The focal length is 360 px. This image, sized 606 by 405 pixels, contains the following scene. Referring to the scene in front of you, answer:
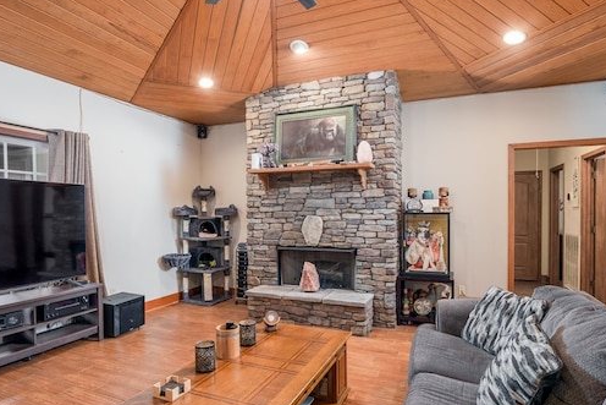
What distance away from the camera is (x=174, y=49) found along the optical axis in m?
3.42

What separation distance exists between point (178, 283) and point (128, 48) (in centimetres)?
318

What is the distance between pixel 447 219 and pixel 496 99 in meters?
1.49

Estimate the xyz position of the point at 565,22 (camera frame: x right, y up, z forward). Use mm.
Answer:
(1958, 1342, 2723)

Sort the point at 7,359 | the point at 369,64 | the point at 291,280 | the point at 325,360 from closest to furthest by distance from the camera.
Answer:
the point at 325,360 < the point at 7,359 < the point at 369,64 < the point at 291,280

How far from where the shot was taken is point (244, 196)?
5325 millimetres

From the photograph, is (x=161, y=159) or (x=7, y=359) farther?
(x=161, y=159)

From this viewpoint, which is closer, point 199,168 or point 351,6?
point 351,6

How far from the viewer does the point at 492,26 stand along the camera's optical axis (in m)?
2.91

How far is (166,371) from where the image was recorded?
284cm

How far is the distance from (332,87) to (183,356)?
124 inches

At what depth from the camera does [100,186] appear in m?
4.13

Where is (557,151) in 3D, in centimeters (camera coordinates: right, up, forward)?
(405, 81, 575)

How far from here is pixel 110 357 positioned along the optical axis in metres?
3.11

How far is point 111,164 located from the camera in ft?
14.0

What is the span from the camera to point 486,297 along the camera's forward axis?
235cm

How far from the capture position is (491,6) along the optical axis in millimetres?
2716

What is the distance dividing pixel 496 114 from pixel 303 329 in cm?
338

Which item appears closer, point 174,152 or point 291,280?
point 291,280

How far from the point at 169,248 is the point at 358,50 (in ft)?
11.8

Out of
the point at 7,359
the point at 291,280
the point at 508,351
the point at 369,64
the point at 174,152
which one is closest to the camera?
the point at 508,351

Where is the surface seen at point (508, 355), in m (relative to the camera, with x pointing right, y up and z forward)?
(0.83, -0.62, 1.44)

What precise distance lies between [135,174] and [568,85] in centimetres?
514
